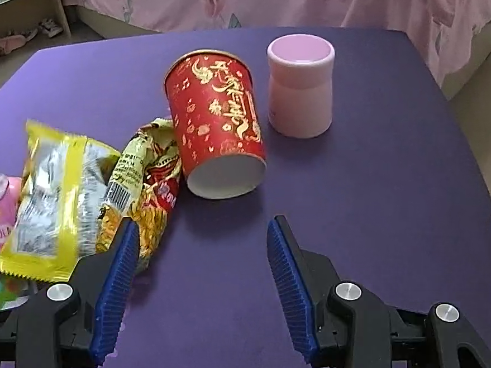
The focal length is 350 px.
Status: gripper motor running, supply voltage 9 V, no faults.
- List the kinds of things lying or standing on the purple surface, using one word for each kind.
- Cups, packets
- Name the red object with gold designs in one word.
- Cup
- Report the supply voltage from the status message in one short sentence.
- The supply voltage is 9 V.
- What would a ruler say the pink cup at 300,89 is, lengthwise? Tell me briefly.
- Physically, the pink cup at 300,89 is about 3.2 inches in length.
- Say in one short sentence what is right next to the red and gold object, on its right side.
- A pink cup is next to it on the right.
